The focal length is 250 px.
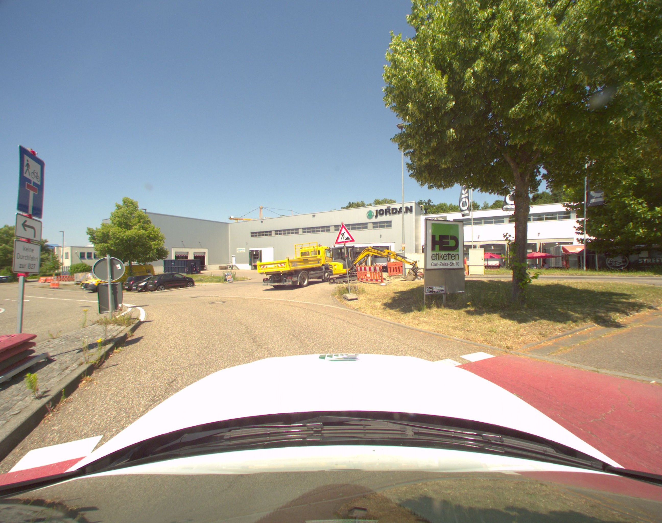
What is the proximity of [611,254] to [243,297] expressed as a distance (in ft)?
73.9

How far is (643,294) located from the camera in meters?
7.27

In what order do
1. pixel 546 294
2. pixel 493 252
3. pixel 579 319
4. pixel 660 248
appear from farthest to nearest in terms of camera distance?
pixel 493 252 → pixel 660 248 → pixel 546 294 → pixel 579 319

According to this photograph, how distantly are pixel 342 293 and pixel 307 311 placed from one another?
2612 millimetres

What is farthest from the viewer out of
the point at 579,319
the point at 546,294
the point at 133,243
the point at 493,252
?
the point at 493,252

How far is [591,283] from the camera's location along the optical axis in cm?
962

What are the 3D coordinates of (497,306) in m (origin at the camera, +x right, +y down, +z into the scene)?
(4.26, 1.22, 6.54)

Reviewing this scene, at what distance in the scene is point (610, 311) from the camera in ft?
18.6

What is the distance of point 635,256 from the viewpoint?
15.1 meters

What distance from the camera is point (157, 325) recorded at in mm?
6405

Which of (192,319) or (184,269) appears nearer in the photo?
(192,319)

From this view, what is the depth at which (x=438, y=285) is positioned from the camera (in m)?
7.22

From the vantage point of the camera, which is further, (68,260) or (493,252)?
(68,260)

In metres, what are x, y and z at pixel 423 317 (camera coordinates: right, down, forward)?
(2.21, 1.43, 6.24)

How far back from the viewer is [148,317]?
7.90 metres

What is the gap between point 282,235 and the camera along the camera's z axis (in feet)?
173

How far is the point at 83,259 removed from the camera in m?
62.1

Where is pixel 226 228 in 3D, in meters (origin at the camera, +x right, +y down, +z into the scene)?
(-26.54, -7.57, 60.29)

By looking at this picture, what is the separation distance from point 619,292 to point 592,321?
172 inches

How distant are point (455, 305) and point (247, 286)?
55.3 feet

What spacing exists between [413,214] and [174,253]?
46385mm

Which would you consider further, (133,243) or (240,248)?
(240,248)

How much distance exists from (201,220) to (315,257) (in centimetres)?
4747
